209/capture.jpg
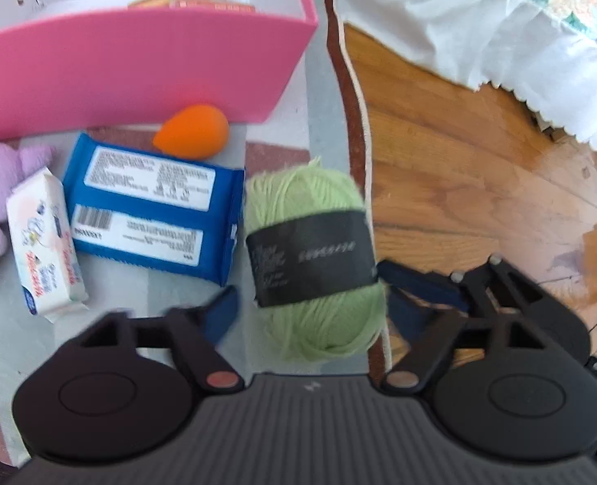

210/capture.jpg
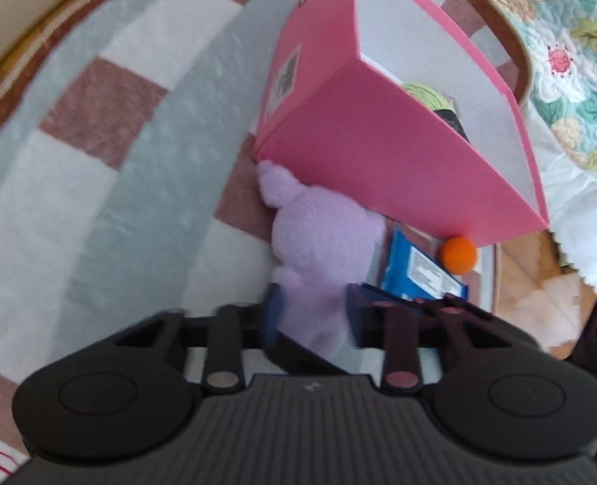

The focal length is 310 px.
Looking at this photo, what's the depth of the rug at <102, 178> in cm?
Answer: 14.6 cm
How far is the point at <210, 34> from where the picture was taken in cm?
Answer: 20.2 cm
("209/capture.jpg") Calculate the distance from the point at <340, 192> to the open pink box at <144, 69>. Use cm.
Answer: 14.1 cm
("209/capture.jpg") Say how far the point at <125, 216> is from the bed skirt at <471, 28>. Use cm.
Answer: 48.6 cm
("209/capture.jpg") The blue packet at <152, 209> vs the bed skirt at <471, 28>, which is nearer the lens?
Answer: The blue packet
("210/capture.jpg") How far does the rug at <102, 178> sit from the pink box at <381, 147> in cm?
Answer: 16.0 cm
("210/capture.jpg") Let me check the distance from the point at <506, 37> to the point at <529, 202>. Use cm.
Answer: 26.0 cm
